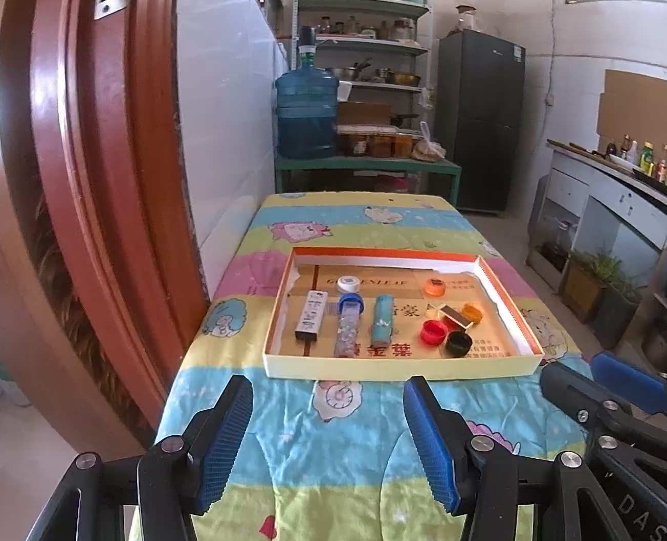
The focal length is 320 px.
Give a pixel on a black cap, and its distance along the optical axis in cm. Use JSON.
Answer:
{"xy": [459, 343], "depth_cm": 33.4}

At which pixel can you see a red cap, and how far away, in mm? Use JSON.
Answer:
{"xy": [431, 333], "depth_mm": 358}

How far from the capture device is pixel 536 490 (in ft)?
0.182

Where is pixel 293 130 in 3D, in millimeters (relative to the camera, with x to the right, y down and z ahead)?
(-166, -595, 1231)

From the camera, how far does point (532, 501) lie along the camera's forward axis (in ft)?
0.181

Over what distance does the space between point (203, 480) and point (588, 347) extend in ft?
5.019

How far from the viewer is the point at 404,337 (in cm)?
35.2

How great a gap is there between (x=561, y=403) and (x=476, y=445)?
7.0 cm

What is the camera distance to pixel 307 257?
48.3 cm

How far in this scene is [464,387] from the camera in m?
0.284

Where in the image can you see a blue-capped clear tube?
(347, 325)

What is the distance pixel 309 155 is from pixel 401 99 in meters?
1.511

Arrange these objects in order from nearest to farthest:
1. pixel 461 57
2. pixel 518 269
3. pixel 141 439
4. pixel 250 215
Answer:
pixel 141 439, pixel 250 215, pixel 518 269, pixel 461 57

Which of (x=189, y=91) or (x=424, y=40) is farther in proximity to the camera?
(x=424, y=40)

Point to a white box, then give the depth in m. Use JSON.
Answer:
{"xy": [311, 315], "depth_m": 0.364}

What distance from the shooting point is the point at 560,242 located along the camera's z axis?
143.4 centimetres

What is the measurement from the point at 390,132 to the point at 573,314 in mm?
1237

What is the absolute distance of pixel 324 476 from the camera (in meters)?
0.209

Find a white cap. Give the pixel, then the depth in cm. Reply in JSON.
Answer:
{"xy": [348, 284], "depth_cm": 42.0}

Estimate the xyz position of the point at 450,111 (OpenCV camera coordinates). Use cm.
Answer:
(86.4, -120.8, 203.1)

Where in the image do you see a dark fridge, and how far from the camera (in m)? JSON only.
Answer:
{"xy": [481, 122], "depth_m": 1.999}

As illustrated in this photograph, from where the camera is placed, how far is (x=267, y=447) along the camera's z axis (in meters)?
0.229

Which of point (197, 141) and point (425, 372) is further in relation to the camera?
point (197, 141)
